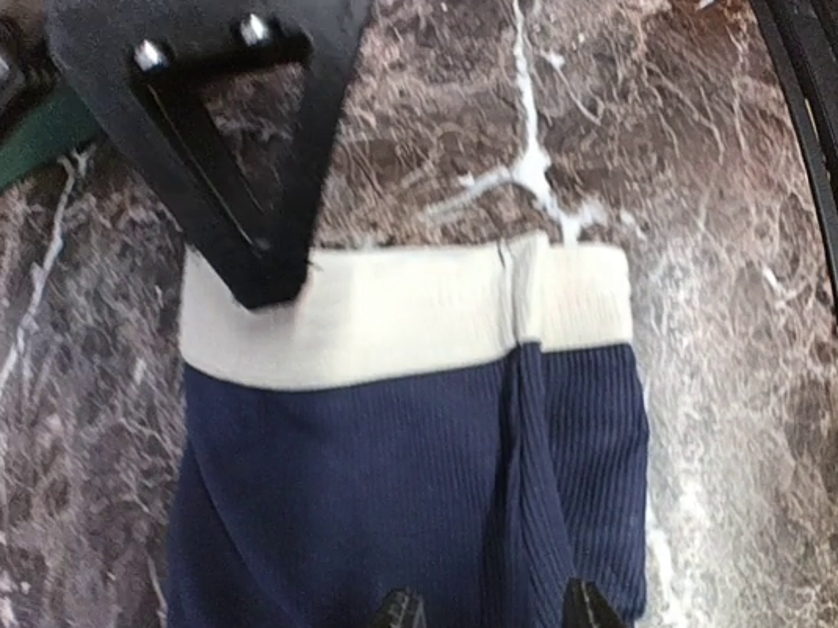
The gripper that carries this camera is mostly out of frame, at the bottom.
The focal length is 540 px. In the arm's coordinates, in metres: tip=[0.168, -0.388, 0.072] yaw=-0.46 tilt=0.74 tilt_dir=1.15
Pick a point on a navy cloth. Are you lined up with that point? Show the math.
Navy cloth: at (472, 487)
Where the gripper would land if lowered vertically: (499, 573)
Gap right in the picture ≈ -0.007 m
Gap up in the picture ≈ 0.026 m
Picture right, in the arm's axes = (cos(yaw), sin(yaw)) = (cos(-0.46), sin(-0.46)) = (0.896, -0.444)
Picture up, in the arm's axes = (-sin(yaw), cos(yaw)) = (0.444, 0.896)
Move = gap right × picture right + gap up × picture up = -0.007 × (0.896, -0.444) + 0.026 × (0.444, 0.896) = (0.005, 0.026) m
New position = tip + move = (0.168, -0.388) + (0.005, 0.026) = (0.173, -0.362) m
Length of the move = √(0.005² + 0.026²) = 0.026 m
Lined up (within 0.02 m)? 0.026 ≥ 0.02, so no
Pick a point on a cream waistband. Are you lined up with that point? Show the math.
Cream waistband: at (403, 310)
Where the gripper would land if lowered vertically: (499, 573)
Gap right in the picture ≈ -0.028 m
Gap up in the picture ≈ 0.079 m
Picture right, in the arm's axes = (cos(yaw), sin(yaw)) = (cos(-0.46), sin(-0.46)) = (0.896, -0.444)
Picture up, in the arm's axes = (-sin(yaw), cos(yaw)) = (0.444, 0.896)
Move = gap right × picture right + gap up × picture up = -0.028 × (0.896, -0.444) + 0.079 × (0.444, 0.896) = (0.010, 0.083) m
New position = tip + move = (0.168, -0.388) + (0.010, 0.083) = (0.178, -0.305) m
Length of the move = √(0.010² + 0.083²) = 0.084 m
Lined up (within 0.02 m)? 0.084 ≥ 0.02, so no
